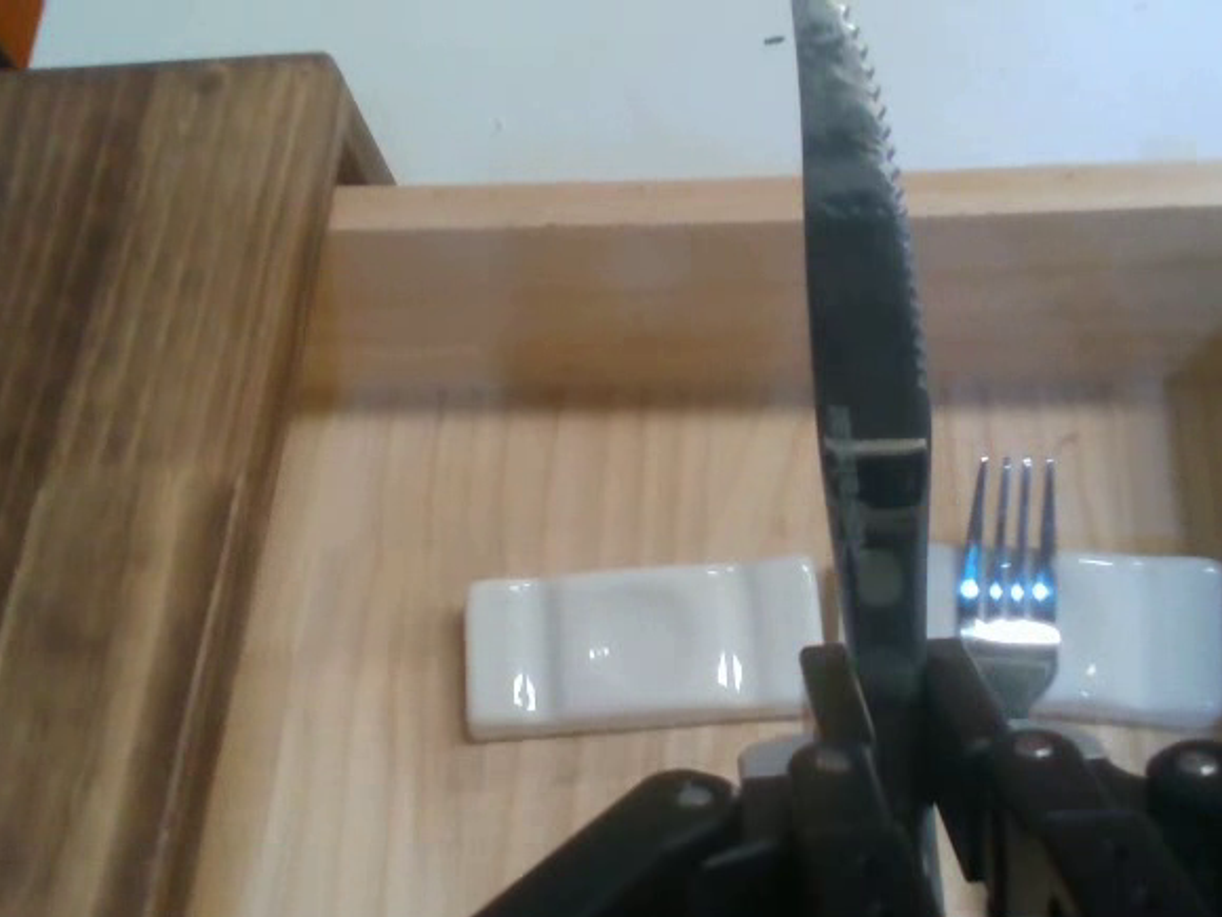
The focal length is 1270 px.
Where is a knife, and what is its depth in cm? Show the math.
Position in the image: (871, 380)
Opposite edges: (815, 401), (926, 392)
Size in the image = √((926 − 815)² + (401 − 392)²) = 111 px
Actual size ≈ 1.3 cm
Distance = focal length × actual size / size in the image = 1270 × 1.3 / 111 = 14.9 cm
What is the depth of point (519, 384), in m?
0.417
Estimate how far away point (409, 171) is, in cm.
50.2
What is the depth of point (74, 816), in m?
0.264
